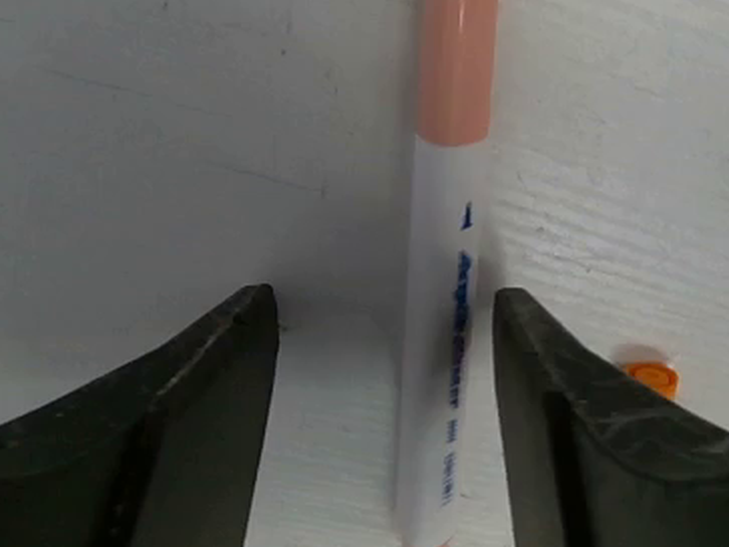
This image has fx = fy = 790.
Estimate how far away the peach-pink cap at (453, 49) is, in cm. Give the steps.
Physical span ≈ 1.3 cm
Endpoints: (418, 49), (492, 51)
Span in the image = √((492 − 418)² + (51 − 49)²) = 74 px
Depth = focal length × physical span ÷ span in the image = 790 × 1.3 ÷ 74 = 13.9 cm
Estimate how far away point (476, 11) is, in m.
0.130
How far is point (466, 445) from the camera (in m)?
0.166
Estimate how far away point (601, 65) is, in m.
0.140
